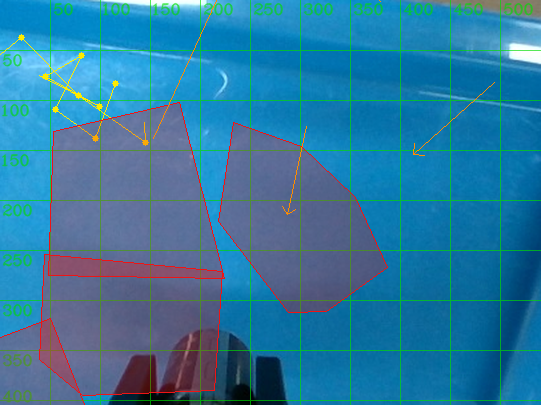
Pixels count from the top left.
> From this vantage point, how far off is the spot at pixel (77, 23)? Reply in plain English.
Along the camera's viewing axis, the spot at pixel (77, 23) is 16.1 centimeters out.
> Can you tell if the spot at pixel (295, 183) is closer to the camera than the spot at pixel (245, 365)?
no
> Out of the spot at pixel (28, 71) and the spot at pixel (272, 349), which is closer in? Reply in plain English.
Of the spot at pixel (28, 71) and the spot at pixel (272, 349), nearest the camera position is the spot at pixel (28, 71).
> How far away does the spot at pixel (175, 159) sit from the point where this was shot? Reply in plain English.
The distance between the camera and the spot at pixel (175, 159) comes out to 18.4 centimeters.
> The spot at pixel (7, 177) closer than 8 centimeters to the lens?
no
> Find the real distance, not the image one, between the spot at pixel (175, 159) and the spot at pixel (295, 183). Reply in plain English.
In the real scene, the spot at pixel (175, 159) and the spot at pixel (295, 183) are separated by 4.4 centimeters, point to point.
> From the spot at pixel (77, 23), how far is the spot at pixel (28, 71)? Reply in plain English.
The spot at pixel (77, 23) and the spot at pixel (28, 71) sit about 2.9 centimeters from each other.
